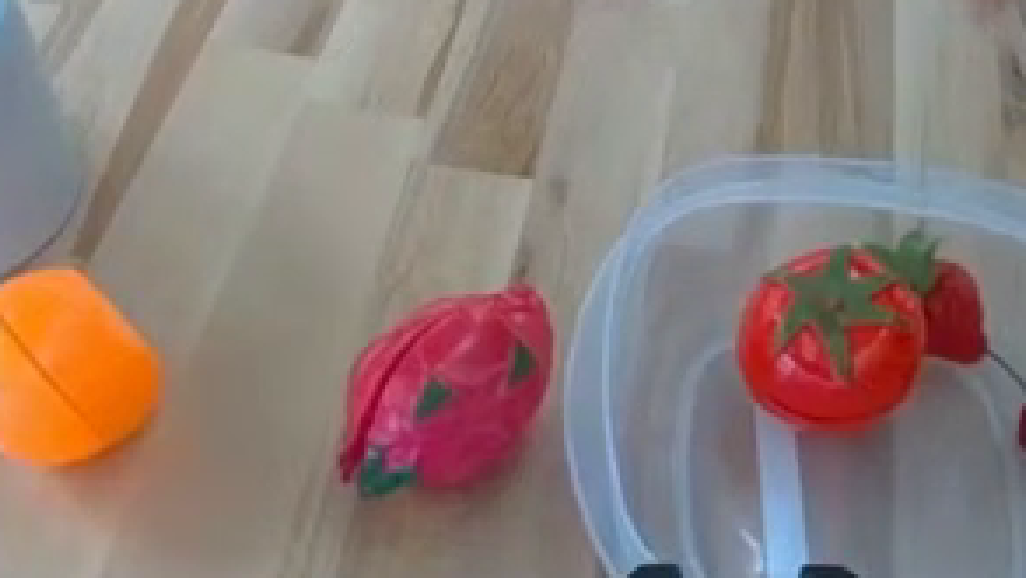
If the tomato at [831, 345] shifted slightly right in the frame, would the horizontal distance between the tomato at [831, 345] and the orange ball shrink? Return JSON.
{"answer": "no"}
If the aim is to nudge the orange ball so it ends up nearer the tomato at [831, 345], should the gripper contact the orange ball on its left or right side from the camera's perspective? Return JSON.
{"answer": "left"}
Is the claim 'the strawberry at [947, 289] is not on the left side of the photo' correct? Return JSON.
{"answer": "yes"}
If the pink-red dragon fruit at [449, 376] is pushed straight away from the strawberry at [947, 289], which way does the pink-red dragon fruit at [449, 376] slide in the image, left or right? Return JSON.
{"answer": "left"}
